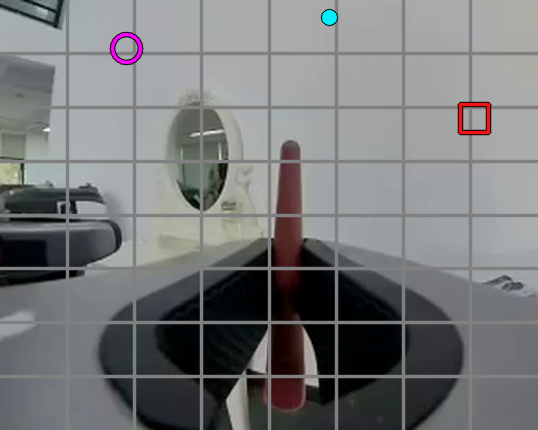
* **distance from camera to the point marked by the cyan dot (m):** 0.98
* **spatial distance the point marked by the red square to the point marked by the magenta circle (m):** 2.23
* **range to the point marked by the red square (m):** 0.81
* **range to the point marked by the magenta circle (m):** 1.71
